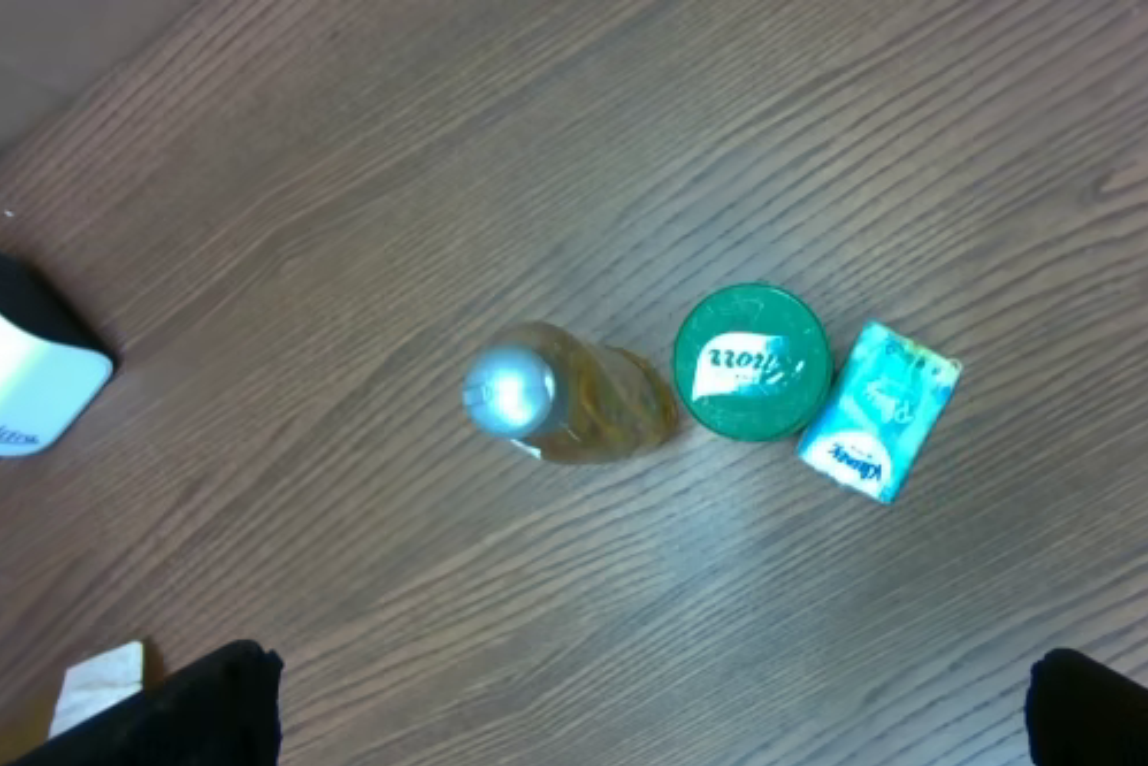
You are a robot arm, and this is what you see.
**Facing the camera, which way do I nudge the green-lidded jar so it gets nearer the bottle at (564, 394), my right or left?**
right

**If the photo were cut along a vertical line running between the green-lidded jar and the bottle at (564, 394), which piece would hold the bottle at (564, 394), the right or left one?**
left

